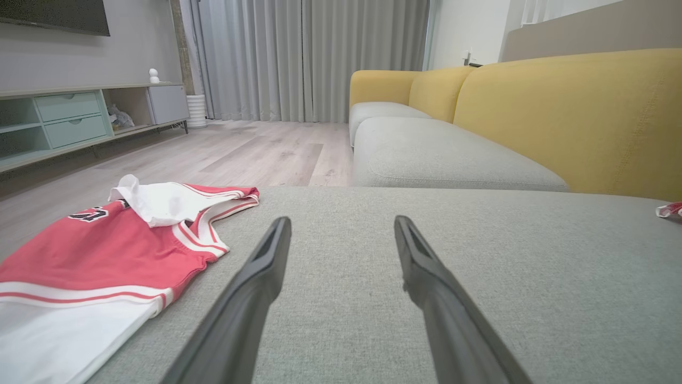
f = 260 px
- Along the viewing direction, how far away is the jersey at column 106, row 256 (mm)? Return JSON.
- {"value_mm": 258}
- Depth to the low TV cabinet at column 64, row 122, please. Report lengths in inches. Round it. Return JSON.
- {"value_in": 58}
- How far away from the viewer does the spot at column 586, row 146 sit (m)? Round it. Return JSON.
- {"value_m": 0.69}
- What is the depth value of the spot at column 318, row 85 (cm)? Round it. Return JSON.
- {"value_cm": 350}
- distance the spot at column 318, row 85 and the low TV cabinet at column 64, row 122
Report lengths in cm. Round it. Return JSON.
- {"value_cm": 268}
